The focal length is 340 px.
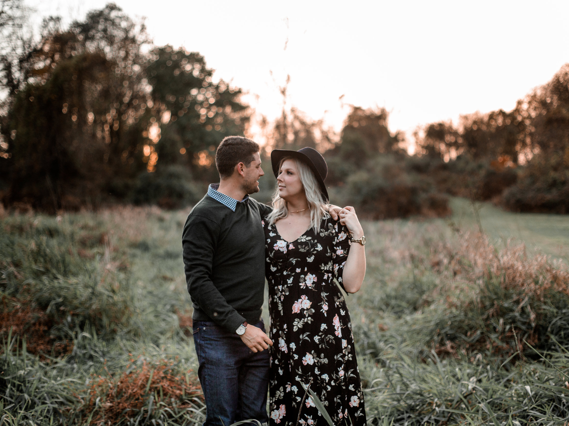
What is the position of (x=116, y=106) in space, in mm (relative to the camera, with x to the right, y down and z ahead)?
(-8366, -5344, 17372)

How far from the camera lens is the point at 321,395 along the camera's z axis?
6.35 feet

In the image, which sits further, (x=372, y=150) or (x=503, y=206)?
(x=372, y=150)

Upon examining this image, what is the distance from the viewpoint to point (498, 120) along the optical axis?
647 cm

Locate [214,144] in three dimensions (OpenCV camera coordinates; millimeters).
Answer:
(-4243, -4214, 21092)

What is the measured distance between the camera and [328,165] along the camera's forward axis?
20.7 m

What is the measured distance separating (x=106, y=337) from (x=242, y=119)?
20641mm

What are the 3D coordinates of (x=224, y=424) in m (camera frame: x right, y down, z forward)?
(-0.31, 1.10, 1.79)

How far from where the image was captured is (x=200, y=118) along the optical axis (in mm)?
21748

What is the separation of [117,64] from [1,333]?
16.5 m

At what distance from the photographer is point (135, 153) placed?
18311 millimetres

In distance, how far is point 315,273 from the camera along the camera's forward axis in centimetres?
205

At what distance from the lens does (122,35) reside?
54.6ft

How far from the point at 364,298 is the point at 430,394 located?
2.63m

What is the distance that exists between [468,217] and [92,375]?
23.4 feet

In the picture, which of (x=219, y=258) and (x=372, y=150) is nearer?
(x=219, y=258)

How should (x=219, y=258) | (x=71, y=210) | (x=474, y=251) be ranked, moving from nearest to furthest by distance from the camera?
(x=219, y=258) → (x=474, y=251) → (x=71, y=210)

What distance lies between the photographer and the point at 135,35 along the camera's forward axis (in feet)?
56.6

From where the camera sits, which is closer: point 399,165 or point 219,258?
point 219,258

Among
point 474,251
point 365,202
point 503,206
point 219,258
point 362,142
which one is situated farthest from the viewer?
point 362,142

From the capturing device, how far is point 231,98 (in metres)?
22.1

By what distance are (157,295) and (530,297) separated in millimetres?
4739

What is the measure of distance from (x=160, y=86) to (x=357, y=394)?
2202 centimetres
